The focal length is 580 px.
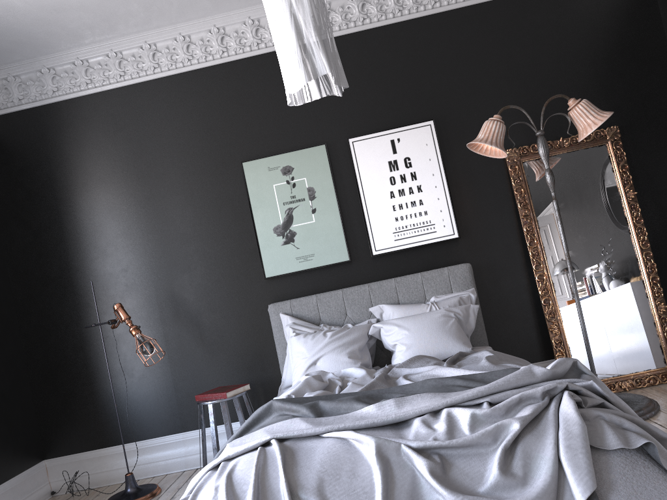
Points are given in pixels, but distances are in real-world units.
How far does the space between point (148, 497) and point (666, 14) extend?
5844 millimetres

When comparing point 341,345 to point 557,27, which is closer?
point 341,345

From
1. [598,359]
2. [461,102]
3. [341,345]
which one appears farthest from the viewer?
[461,102]

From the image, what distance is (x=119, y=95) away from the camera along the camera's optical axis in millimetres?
5294

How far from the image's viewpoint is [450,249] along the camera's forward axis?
5.08m

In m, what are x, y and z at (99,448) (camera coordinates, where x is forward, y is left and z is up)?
(5.23, 2.12, -1.70)

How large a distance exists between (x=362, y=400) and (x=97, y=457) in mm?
3364

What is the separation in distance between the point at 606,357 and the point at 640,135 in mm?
1942

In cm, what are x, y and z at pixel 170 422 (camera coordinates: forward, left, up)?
(519, 147, -145)

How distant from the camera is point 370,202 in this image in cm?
508

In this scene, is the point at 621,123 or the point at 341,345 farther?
the point at 621,123

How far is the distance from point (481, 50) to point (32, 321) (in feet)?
15.5

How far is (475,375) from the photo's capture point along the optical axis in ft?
10.1

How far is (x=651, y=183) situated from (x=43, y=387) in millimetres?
5699

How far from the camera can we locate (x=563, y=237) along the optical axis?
171 inches

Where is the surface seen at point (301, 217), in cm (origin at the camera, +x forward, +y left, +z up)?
(511, 29, 39)

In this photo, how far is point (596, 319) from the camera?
4.83m

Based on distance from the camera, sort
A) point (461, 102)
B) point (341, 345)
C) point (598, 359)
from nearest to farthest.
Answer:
point (341, 345)
point (598, 359)
point (461, 102)

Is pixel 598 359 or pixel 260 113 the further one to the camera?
pixel 260 113

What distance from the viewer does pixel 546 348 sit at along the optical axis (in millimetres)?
5009

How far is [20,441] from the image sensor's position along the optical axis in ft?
16.4

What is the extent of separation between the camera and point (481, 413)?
251 centimetres

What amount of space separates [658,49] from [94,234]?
5257 mm
